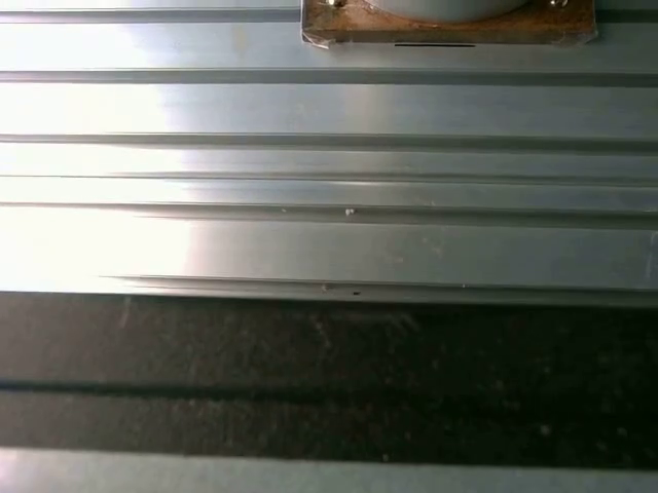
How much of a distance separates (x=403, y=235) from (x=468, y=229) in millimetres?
34

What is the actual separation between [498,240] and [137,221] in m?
0.19

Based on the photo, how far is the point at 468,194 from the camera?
21.6 centimetres

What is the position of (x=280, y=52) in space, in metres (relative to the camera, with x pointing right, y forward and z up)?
(-0.028, 0.231, 0.112)

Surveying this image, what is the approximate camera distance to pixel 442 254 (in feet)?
0.69

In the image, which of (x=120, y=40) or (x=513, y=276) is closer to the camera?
(x=513, y=276)

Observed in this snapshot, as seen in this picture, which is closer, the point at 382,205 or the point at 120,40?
the point at 382,205

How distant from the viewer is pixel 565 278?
20.5cm

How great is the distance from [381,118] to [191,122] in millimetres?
106

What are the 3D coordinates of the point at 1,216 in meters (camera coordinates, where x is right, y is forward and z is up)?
(-0.181, 0.223, 0.019)

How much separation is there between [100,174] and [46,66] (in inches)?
3.03

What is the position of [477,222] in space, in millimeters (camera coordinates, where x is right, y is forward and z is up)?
(77, 214, 15)

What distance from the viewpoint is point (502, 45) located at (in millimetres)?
226

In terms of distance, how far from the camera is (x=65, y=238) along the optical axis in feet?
0.72

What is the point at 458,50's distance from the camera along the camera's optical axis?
22.7cm

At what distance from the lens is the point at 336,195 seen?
0.720 feet

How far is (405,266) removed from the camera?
210 mm

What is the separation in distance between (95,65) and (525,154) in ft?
0.82

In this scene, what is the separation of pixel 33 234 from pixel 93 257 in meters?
0.04

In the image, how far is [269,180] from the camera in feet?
0.73

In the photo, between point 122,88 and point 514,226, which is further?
point 122,88
